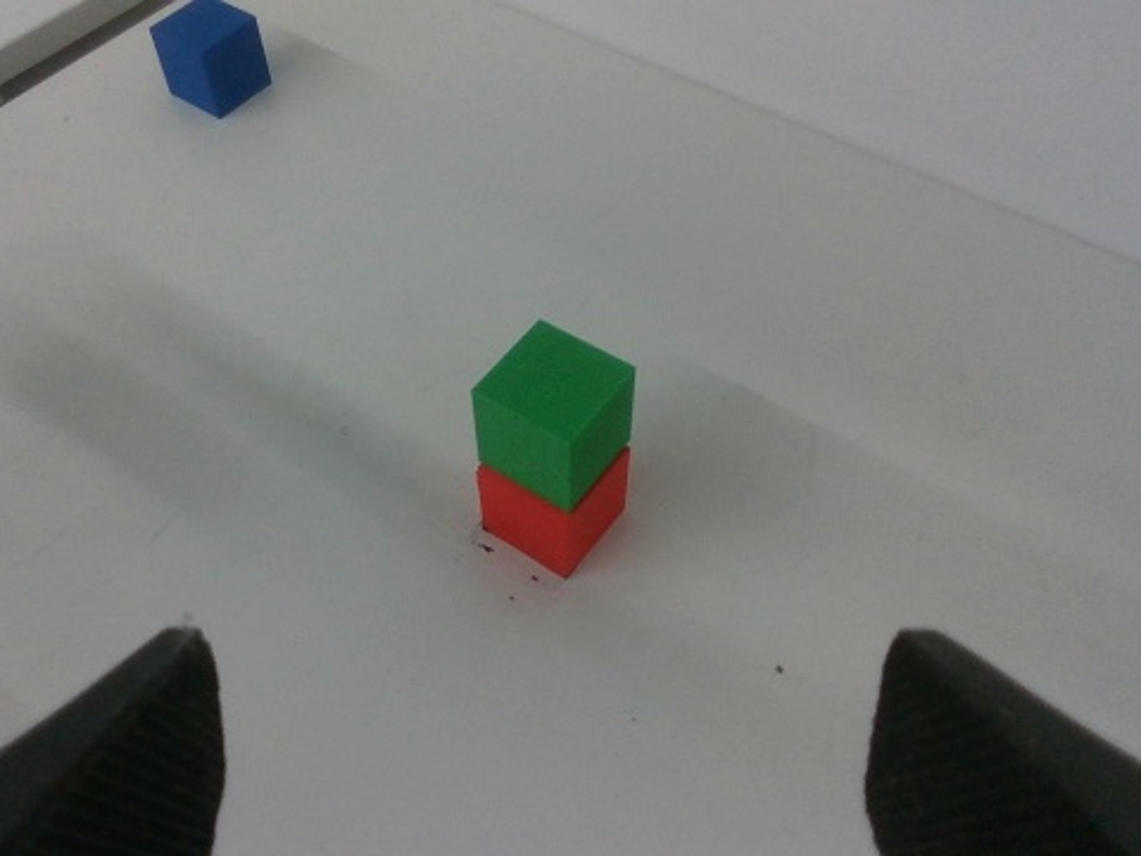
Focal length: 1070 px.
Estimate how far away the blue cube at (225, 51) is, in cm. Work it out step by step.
Physical size ~ 6.5 cm
Edge pixels: (166, 72), (260, 40)
Size in the image = sqrt((260 - 166)**2 + (72 - 40)**2) = 99 px
Depth = focal length * physical size / size in the image = 1070 * 6.5 / 99 = 70.3 cm
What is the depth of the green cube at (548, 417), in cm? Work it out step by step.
Physical size ~ 6.7 cm
Edge pixels: (512, 480), (590, 347)
Size in the image = sqrt((590 - 512)**2 + (480 - 347)**2) = 154 px
Depth = focal length * physical size / size in the image = 1070 * 6.7 / 154 = 46.6 cm
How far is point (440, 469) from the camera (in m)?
0.535
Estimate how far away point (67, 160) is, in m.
0.680
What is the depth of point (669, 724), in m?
0.457
